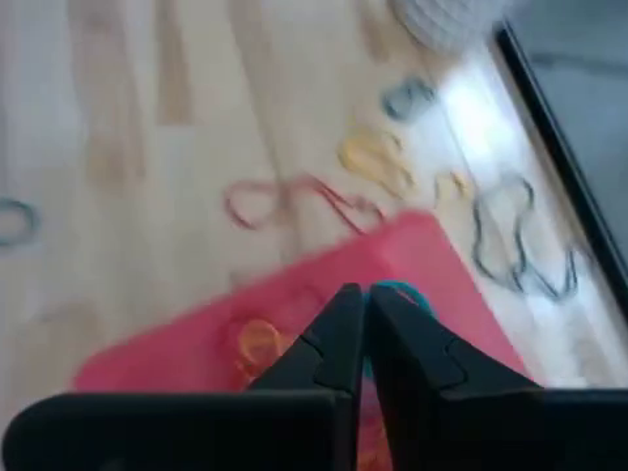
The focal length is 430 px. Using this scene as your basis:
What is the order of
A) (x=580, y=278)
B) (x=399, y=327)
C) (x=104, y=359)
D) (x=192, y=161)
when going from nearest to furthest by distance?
(x=399, y=327), (x=104, y=359), (x=192, y=161), (x=580, y=278)

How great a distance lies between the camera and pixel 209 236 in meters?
0.331

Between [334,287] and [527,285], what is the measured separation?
213 millimetres

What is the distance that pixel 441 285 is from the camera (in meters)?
0.385

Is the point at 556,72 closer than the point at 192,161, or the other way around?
the point at 192,161

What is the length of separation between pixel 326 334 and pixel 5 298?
10.78 inches

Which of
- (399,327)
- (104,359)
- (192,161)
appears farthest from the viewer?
(192,161)

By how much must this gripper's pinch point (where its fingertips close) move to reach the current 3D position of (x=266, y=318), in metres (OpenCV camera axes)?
(-0.051, 0.043, 0.210)

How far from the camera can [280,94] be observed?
0.412 meters

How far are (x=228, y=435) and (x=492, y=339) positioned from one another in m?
0.390

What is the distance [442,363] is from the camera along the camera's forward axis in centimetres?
6.5

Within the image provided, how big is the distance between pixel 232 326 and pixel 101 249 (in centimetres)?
10.5

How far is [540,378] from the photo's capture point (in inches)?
15.00

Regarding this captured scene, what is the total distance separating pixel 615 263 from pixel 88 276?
1.667ft

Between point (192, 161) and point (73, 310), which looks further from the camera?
point (192, 161)

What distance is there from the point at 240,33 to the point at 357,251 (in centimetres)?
24.8

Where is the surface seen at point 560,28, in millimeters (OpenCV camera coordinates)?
(1327, -1115, 2214)

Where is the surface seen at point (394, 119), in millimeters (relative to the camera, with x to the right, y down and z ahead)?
(86, -123, 452)

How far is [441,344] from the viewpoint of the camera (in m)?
0.071

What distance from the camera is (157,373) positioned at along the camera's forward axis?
28.1cm

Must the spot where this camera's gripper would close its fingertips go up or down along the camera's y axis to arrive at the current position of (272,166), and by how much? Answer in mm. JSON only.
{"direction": "up", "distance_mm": 79}

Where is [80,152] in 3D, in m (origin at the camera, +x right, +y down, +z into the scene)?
(-0.173, -0.062, 0.323)

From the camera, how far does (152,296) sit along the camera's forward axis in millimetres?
300

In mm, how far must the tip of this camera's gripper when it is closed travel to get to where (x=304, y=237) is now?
252

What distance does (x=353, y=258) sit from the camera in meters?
0.366

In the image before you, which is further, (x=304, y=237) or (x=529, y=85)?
(x=529, y=85)

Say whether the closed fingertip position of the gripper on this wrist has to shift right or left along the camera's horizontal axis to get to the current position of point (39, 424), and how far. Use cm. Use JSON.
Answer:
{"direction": "left", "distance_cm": 3.9}
